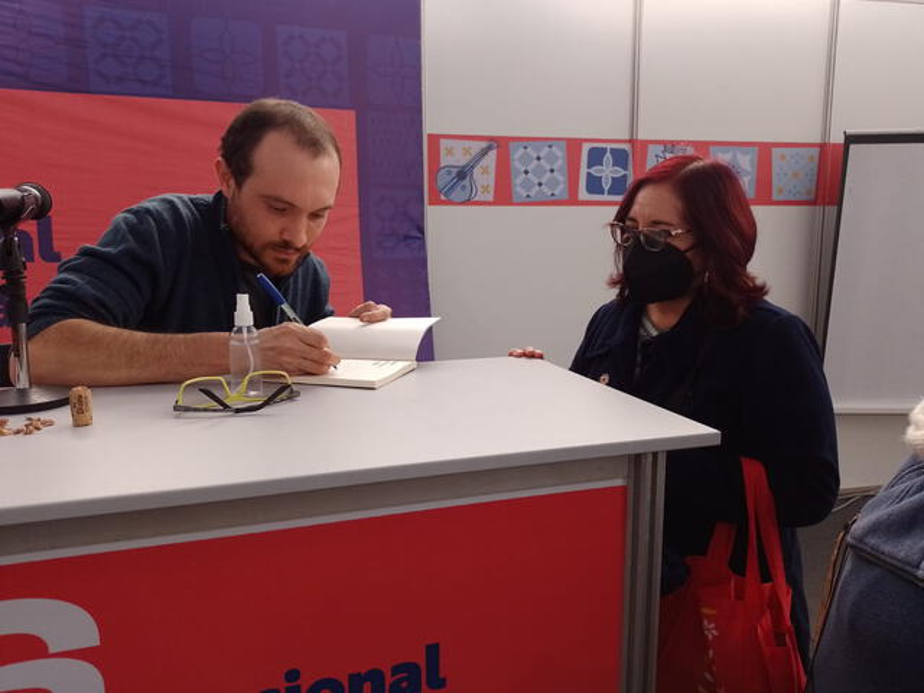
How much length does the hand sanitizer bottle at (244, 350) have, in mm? close to 127 mm
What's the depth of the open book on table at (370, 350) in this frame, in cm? I'd say 135.2 cm.
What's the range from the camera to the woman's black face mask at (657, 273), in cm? Its depth is about 133.0 cm.
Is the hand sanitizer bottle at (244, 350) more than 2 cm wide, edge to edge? Yes
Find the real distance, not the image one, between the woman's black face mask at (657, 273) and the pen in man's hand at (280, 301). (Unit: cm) Roughly 50.8 cm.
